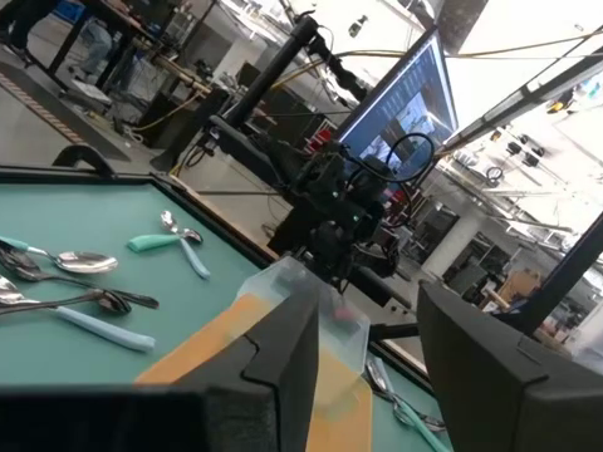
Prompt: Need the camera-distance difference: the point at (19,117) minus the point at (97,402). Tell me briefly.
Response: 319 centimeters farther.

